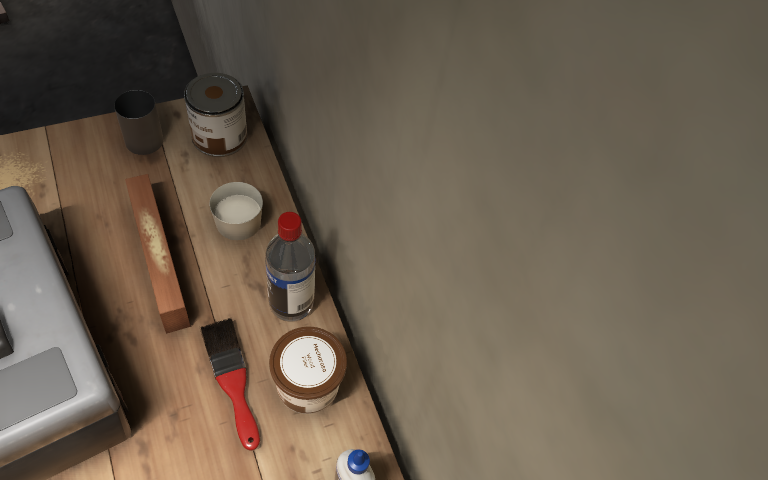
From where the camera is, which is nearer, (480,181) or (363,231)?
(480,181)

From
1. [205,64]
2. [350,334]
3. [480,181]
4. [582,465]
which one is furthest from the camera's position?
[205,64]

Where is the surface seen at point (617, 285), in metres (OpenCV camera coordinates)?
(0.151, 0.029, 0.476)

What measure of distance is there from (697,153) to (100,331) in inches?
41.28

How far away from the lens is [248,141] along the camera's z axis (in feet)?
4.754

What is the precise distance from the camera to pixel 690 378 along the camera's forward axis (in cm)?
43.0

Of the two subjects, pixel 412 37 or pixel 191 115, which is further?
pixel 191 115

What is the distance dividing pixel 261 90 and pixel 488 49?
1025mm

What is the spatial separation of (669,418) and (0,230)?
3.182ft

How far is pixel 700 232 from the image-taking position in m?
0.390

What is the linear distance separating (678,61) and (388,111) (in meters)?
0.461

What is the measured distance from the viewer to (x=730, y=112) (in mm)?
349

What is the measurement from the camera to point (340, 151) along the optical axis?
1.045 meters

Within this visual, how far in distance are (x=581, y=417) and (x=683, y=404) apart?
0.136 meters

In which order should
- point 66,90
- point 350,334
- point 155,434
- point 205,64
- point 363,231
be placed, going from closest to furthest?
1. point 363,231
2. point 155,434
3. point 350,334
4. point 205,64
5. point 66,90

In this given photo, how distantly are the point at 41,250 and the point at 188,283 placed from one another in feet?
0.853

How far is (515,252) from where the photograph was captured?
0.603 meters

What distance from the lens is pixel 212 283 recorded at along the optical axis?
126.7cm

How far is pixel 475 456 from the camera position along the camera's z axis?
2.740 ft

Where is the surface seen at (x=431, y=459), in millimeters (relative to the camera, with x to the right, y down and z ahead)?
(65, 303, 1016)

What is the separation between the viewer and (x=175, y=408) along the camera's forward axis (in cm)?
114.0

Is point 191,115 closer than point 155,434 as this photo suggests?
No

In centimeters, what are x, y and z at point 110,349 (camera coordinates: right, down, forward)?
(-43.9, 17.6, 118.3)
